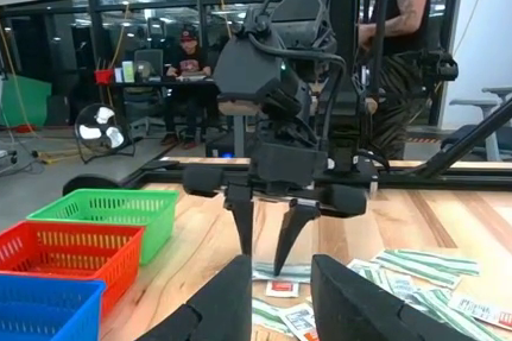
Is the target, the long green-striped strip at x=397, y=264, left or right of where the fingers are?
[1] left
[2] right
2
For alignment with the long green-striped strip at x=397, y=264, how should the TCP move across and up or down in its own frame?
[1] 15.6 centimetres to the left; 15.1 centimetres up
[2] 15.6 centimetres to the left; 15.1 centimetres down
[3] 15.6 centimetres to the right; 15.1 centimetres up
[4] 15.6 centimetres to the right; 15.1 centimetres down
4
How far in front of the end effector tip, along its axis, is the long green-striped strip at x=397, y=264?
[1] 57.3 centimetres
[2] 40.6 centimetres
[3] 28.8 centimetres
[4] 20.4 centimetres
3
